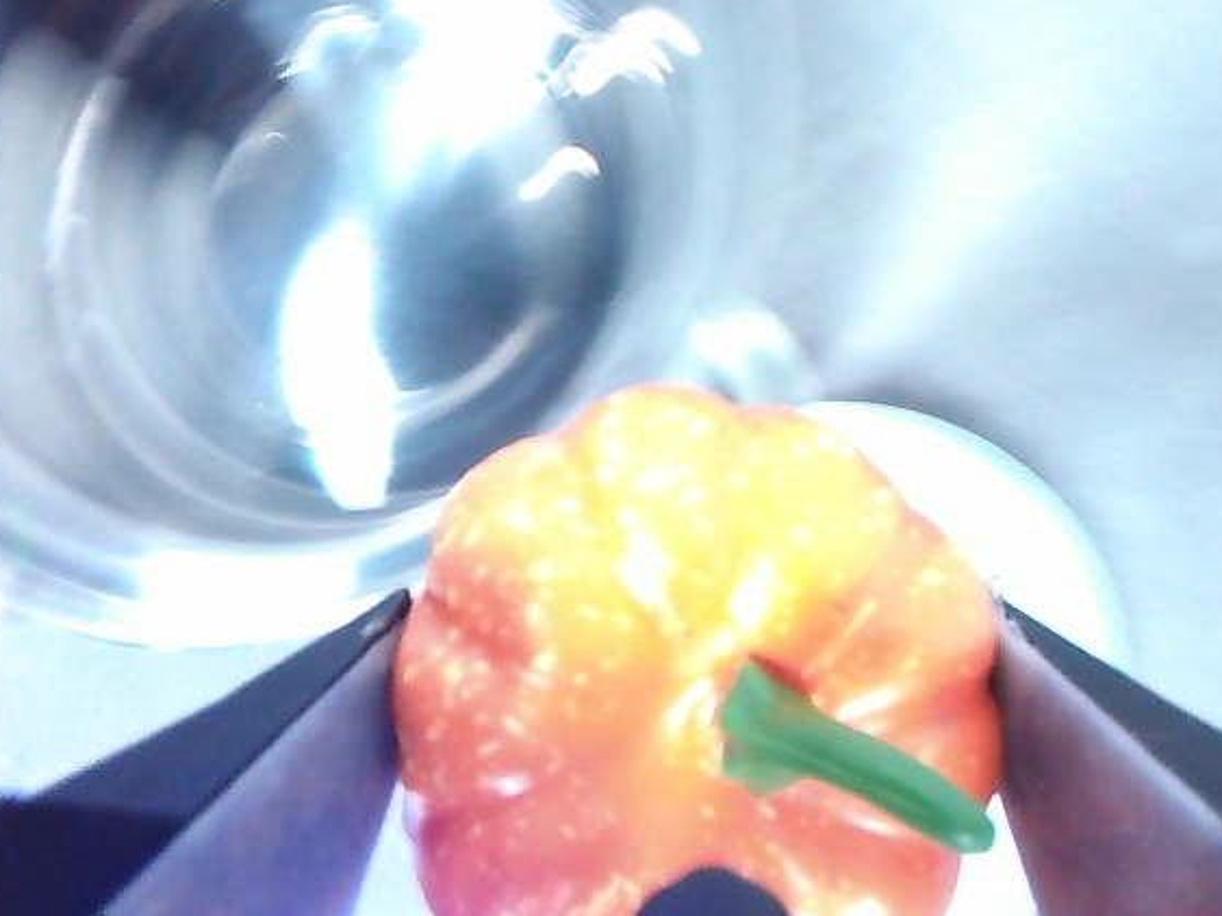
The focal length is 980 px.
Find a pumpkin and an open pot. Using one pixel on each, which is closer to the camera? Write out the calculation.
Pumpkin: pixel (702, 658), depth ≈ 10.7 cm
Open pot: pixel (352, 255), depth ≈ 34.2 cm
Comparison: 10.7 < 34.2
Answer: pumpkin
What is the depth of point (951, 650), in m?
0.12
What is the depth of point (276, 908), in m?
0.10
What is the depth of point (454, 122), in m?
0.34
